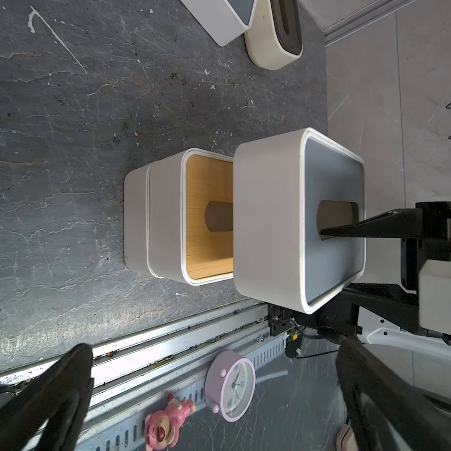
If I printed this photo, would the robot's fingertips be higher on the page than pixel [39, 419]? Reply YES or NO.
YES.
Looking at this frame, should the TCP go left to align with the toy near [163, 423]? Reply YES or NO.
YES.
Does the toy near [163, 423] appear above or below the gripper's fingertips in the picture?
In the picture, the toy near [163, 423] is below the gripper's fingertips.
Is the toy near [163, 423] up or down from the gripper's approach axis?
The gripper should go down.
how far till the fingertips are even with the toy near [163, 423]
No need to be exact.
Roughly 0.10 metres ahead of the tips.
